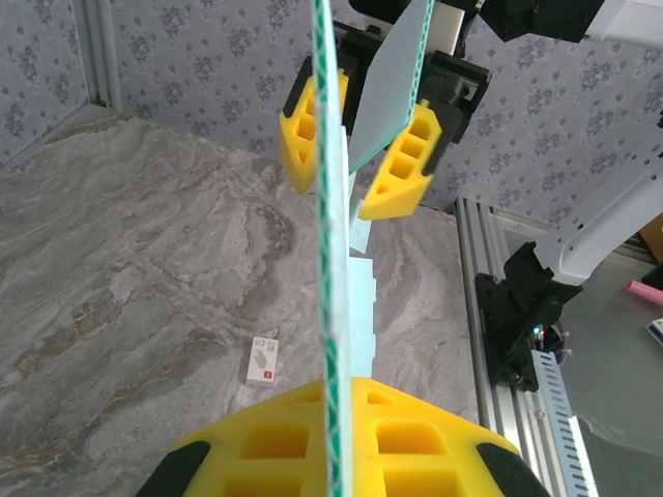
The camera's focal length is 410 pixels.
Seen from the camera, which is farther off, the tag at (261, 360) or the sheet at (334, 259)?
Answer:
It would be the tag.
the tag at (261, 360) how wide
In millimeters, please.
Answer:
Looks like 31 millimeters.
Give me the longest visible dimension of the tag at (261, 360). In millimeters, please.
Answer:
56 millimeters end to end.
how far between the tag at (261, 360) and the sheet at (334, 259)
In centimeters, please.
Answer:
It's about 43.6 centimeters.
